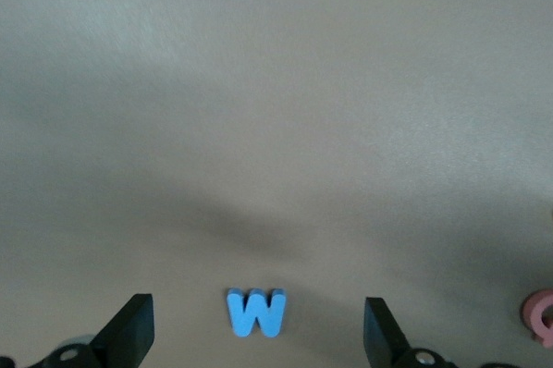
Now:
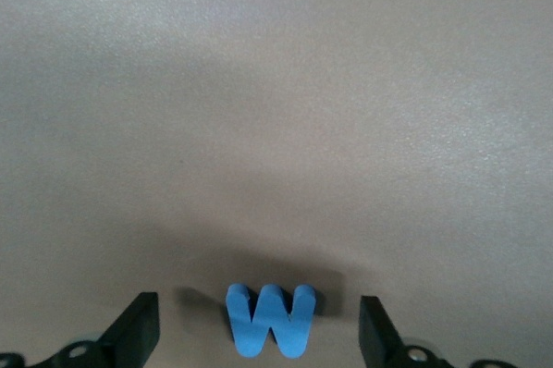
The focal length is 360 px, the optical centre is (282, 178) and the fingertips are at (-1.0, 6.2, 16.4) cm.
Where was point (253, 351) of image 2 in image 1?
[244, 333]
